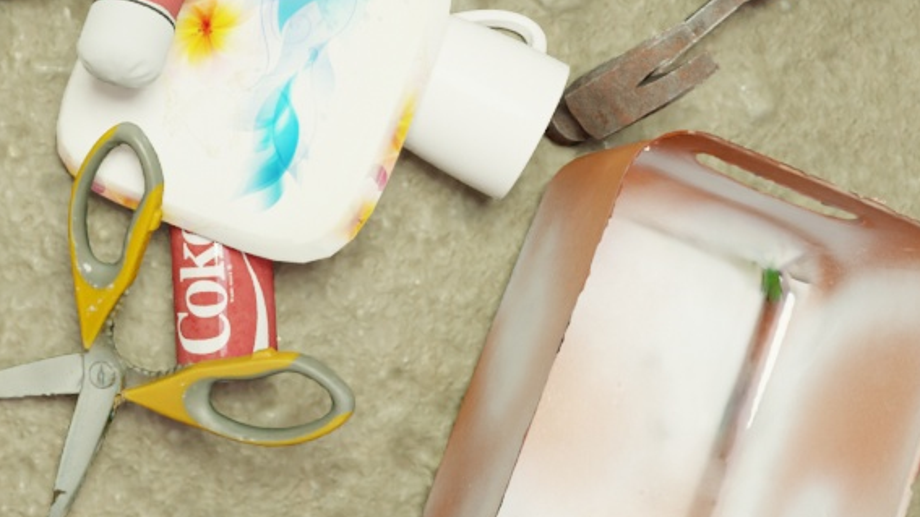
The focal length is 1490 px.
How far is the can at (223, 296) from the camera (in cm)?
78.3
